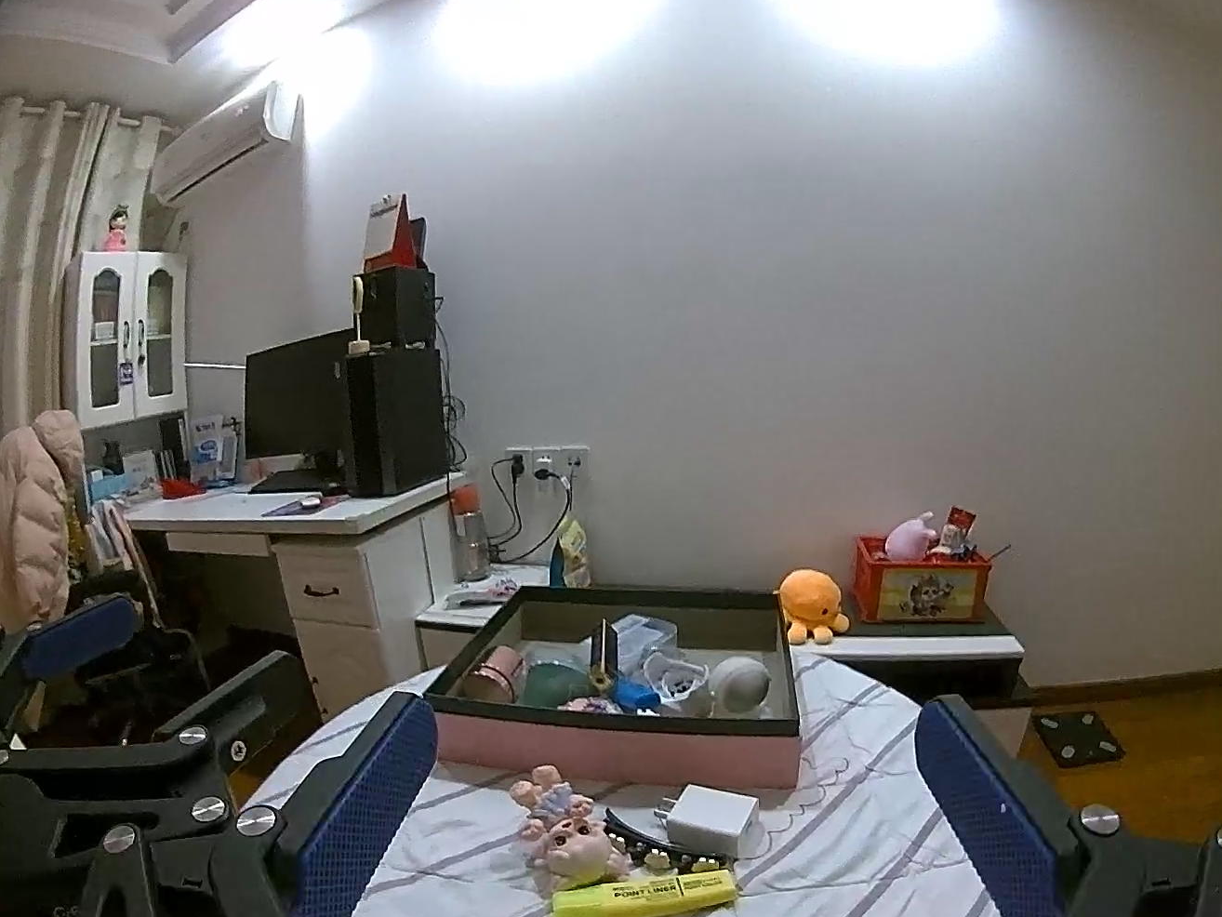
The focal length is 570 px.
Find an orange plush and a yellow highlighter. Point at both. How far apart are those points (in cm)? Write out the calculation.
Orange plush: pixel (810, 598), depth ≈ 121.6 cm
Yellow highlighter: pixel (608, 905), depth ≈ 25.6 cm
Offset across the image ≈ 34.1 cm
Depth offset = 121.6 − 25.6 = 96.0 cm
Total distance = √(offset across the image² + depth offset²) = √(34.1² + 96.0²) = 101.9 cm
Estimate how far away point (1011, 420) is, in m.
1.313
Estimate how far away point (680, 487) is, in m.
1.494
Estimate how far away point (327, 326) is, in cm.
152.4
